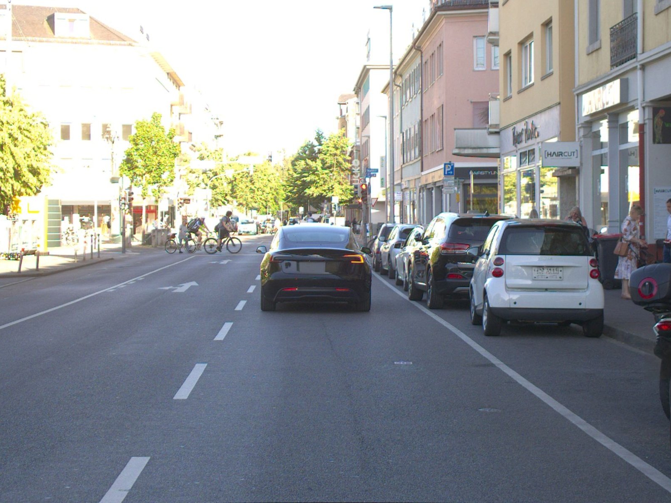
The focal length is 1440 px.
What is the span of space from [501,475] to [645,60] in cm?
2090

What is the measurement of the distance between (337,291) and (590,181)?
1352 centimetres

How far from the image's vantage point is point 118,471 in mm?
8750

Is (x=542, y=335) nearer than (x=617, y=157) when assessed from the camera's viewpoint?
Yes

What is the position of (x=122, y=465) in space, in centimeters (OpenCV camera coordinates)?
(-132, 132, 887)

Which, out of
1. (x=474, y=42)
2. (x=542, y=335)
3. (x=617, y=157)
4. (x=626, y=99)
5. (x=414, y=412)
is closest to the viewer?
(x=414, y=412)

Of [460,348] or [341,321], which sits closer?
[460,348]

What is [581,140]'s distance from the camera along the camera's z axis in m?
37.3

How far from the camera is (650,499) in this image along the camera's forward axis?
319 inches

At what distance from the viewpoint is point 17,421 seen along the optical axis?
35.2 ft

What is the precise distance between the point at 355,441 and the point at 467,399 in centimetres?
269

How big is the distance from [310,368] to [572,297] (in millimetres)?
5364

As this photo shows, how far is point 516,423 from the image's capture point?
1099cm

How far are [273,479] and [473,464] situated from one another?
4.56 feet

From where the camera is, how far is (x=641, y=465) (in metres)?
9.15

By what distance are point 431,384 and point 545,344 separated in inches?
188

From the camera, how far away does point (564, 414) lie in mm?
11560

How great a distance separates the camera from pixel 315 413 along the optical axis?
11.3 m

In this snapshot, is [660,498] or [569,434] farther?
[569,434]

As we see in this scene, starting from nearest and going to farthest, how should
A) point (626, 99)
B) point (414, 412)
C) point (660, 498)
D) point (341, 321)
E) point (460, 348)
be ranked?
point (660, 498) → point (414, 412) → point (460, 348) → point (341, 321) → point (626, 99)

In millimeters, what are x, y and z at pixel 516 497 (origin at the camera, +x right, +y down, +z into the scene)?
(1003, 1353, 7951)

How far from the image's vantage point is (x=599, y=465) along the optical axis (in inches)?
356

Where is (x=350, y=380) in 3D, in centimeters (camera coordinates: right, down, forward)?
(15, 122, 1369)
